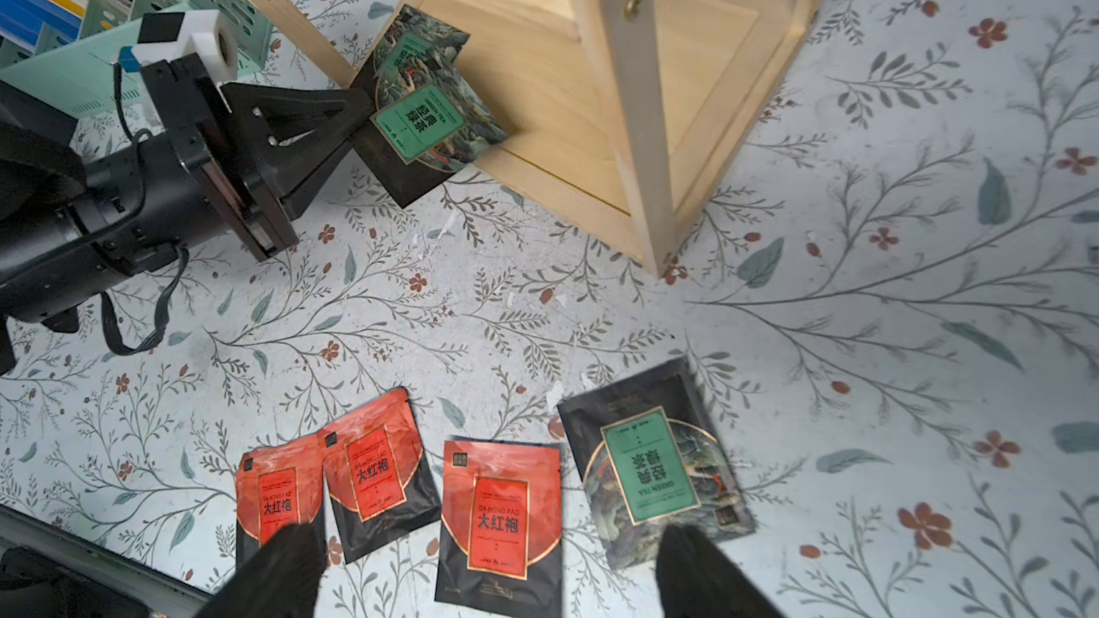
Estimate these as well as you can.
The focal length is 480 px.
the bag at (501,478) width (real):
7.7 cm
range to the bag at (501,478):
30.5 cm
